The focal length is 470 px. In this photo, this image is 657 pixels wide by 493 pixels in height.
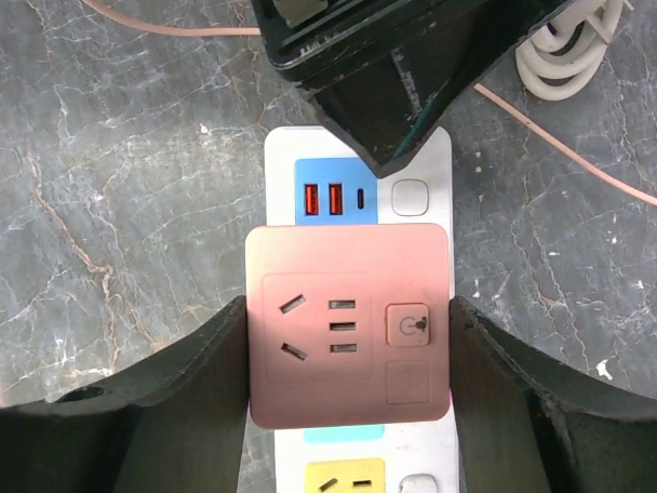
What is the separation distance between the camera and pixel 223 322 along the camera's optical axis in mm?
119

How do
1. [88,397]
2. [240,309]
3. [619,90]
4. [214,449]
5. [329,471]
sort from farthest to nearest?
[619,90], [329,471], [240,309], [214,449], [88,397]

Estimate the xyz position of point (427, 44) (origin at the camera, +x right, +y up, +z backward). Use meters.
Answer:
(0.026, 0.052, -0.120)

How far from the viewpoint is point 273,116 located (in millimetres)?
224

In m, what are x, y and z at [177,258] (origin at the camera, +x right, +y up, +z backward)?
(-0.071, -0.006, -0.225)

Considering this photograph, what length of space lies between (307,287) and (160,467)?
0.065 m

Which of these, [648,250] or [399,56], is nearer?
[399,56]

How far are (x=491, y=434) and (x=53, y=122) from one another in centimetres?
22.9

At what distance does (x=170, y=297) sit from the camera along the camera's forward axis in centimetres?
22.5

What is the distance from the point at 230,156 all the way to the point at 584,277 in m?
0.183

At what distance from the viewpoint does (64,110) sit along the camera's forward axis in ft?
0.737

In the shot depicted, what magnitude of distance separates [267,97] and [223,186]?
0.047 metres

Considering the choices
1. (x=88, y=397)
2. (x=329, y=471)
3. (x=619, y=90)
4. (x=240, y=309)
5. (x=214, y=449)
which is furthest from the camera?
(x=619, y=90)

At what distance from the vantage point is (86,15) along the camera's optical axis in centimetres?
22.5

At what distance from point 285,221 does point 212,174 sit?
0.177 feet

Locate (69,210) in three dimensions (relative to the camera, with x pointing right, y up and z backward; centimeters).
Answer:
(-12.0, 1.7, -22.5)

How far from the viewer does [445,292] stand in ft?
0.439

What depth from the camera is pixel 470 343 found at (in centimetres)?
11.2

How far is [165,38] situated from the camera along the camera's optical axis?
0.736 feet

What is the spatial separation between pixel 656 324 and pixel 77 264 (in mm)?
285

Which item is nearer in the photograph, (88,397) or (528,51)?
(88,397)

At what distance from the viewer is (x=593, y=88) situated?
0.224 m

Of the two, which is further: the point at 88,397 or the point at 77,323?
the point at 77,323
